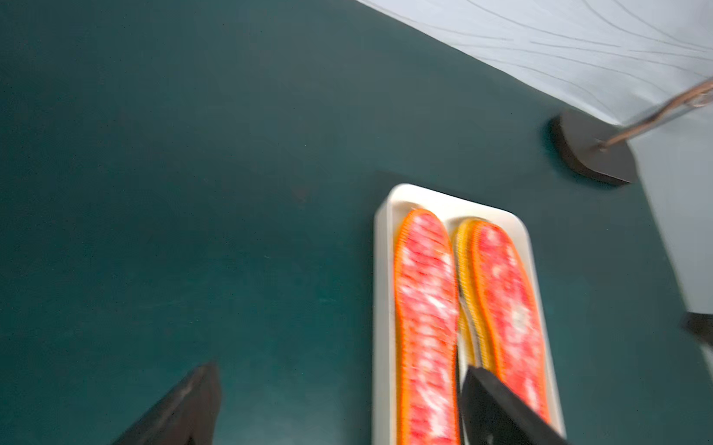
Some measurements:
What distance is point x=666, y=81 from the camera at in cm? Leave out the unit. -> 55.6
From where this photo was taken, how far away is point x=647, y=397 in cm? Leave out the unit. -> 40.5
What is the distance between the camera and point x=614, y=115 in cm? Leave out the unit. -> 63.4
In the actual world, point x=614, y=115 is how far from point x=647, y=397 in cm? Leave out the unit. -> 51.1
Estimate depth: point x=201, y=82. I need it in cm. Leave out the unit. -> 26.8
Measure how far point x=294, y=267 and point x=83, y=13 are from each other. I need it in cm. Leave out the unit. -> 27.6
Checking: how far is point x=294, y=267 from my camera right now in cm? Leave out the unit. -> 25.5
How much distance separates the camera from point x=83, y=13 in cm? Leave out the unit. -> 24.1
